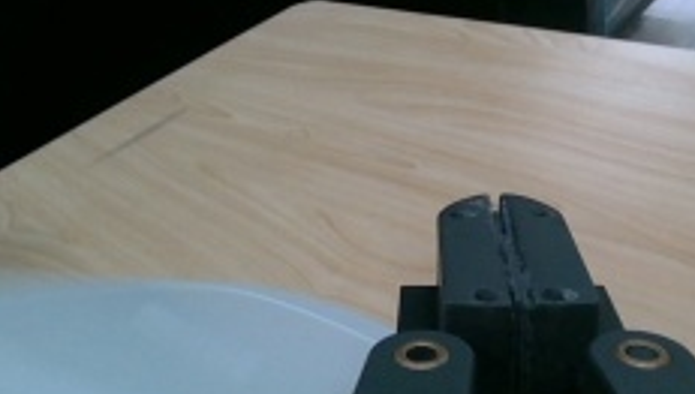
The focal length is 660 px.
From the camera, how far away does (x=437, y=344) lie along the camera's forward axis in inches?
2.88

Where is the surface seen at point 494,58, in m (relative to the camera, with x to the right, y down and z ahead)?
(0.109, -0.102, 0.476)

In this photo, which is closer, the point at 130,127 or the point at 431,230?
the point at 431,230

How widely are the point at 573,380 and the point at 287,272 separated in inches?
10.84

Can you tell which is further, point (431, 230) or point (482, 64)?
point (482, 64)

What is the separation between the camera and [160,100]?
0.566 metres

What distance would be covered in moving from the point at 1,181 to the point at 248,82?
193 millimetres

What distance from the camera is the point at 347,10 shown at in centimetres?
62.7

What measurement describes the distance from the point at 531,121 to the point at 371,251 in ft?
0.454

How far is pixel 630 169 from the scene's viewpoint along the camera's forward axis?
1.100 feet

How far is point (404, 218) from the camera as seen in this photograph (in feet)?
1.166

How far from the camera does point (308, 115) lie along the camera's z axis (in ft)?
1.568

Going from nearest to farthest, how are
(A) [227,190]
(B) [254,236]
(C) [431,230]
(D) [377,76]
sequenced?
(C) [431,230]
(B) [254,236]
(A) [227,190]
(D) [377,76]

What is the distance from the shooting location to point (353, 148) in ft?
1.401

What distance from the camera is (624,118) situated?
373 mm

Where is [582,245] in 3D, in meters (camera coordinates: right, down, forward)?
(0.112, 0.023, 0.301)

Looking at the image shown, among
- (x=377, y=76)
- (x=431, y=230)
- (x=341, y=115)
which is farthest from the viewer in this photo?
(x=377, y=76)

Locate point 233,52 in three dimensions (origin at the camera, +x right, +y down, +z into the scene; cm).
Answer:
(-10.0, -13.0, 61.3)

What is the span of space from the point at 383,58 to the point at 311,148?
125 millimetres

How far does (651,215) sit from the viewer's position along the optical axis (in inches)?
11.95

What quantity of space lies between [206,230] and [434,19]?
0.933 feet

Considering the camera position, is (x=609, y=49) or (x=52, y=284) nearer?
(x=52, y=284)

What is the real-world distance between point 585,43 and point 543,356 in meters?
0.432
